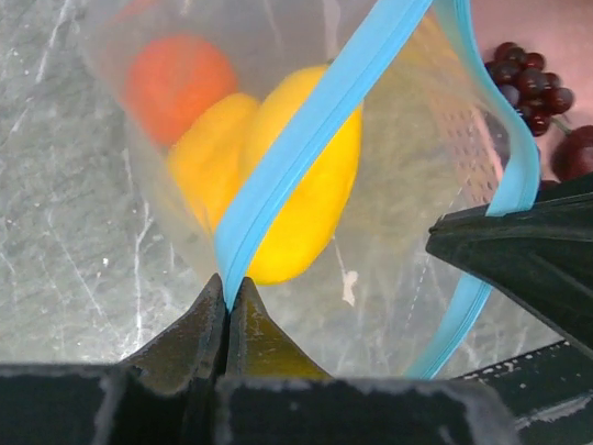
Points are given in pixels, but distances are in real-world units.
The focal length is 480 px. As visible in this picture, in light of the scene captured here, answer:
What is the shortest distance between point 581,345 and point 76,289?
35.7cm

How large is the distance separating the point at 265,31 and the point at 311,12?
41mm

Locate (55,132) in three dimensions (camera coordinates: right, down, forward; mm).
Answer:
(-194, -73, 365)

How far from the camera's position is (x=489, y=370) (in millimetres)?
471

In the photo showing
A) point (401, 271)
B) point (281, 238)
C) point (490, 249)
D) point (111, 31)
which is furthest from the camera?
point (401, 271)

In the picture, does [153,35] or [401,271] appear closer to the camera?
[153,35]

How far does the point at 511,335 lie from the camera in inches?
18.50

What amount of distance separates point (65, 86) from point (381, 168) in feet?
0.89

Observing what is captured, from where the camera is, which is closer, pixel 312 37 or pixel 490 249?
pixel 490 249

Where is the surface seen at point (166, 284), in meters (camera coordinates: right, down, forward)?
(-0.113, 0.053, 0.400)

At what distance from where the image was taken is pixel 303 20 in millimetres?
389

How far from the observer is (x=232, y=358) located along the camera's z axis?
86mm

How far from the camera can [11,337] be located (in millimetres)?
381

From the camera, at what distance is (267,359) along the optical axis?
8.2 cm

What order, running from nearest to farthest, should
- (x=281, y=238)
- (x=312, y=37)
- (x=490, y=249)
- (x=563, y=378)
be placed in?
(x=490, y=249)
(x=281, y=238)
(x=312, y=37)
(x=563, y=378)

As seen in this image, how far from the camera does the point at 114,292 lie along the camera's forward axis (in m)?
0.39

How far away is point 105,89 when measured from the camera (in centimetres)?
36.8

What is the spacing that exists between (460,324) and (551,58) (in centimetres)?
33.0

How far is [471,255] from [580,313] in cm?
3.9

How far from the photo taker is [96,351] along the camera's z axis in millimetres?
397

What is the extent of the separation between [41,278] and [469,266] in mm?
341

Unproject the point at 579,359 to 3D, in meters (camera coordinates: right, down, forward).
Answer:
(0.277, 0.135, 0.487)

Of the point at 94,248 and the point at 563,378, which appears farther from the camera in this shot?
the point at 563,378
